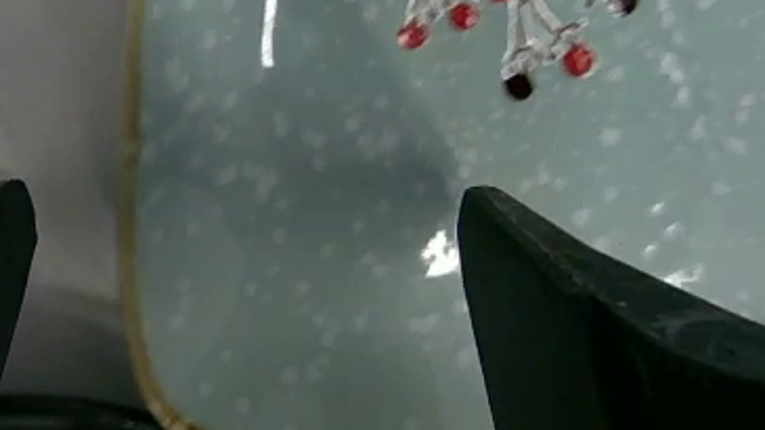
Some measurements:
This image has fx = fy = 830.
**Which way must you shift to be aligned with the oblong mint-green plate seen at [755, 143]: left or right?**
right

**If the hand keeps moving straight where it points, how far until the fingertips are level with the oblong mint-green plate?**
2.0 cm

